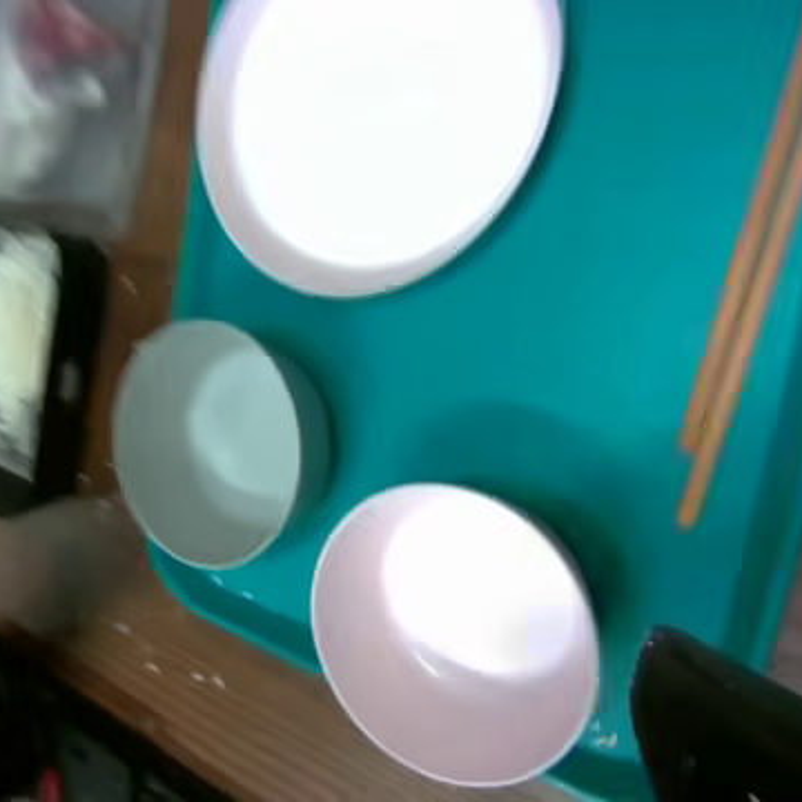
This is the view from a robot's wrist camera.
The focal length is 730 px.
Q1. To get rid of the part of the teal tray at (607, 382) with a single half-width crop, which side should I cut away, right or left?
A1. Right

Q2. A stop to keep the chopsticks at (760, 266) from being dragged toward the gripper should go on which side of the chopsticks at (760, 266), right or left, in the camera's view?
A2. Left

